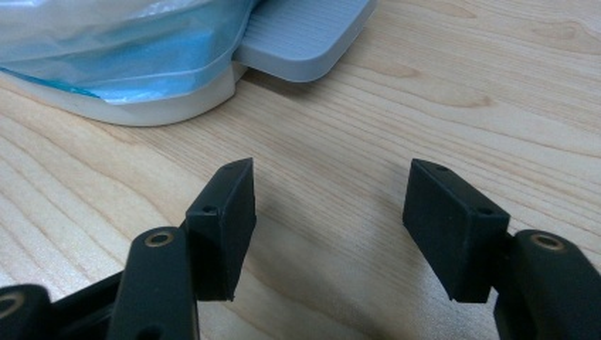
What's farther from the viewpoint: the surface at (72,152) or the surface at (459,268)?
The surface at (72,152).

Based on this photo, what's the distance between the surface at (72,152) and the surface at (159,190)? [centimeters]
4.3 cm.

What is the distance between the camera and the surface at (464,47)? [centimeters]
15.4 cm.

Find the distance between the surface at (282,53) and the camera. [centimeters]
10.7 cm.

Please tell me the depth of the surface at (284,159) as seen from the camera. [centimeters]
12.2 cm.

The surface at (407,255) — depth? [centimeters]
10.3 cm.

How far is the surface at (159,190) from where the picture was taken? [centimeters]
11.6 cm.

